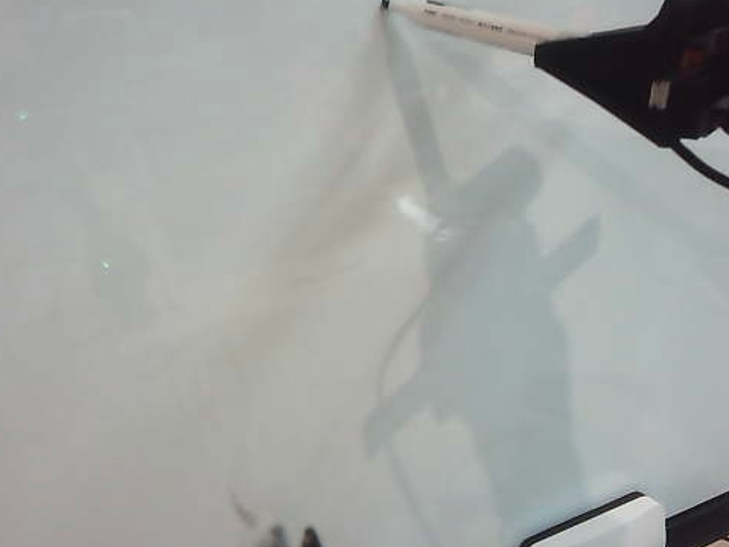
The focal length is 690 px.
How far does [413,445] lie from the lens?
1.685 feet

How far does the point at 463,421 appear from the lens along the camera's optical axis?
0.52m

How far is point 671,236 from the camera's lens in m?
0.53

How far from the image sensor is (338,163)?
16.79 inches

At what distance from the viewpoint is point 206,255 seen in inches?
16.44

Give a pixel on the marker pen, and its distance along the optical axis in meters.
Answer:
(466, 23), 0.375 meters

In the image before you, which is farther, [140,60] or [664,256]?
[664,256]

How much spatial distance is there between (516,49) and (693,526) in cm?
48.8

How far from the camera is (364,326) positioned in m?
0.47

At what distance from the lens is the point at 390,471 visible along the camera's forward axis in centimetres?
51.4

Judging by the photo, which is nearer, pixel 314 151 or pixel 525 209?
pixel 314 151

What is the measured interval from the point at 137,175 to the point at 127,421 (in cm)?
15.6

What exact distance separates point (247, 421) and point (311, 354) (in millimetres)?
62

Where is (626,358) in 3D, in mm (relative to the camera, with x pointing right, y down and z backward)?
(208, 68, -554)

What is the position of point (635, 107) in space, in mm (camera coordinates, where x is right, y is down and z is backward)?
(115, -70, -296)

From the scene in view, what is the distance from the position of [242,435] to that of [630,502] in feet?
1.13

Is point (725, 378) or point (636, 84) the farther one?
point (725, 378)

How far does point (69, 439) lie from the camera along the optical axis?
42.7 cm
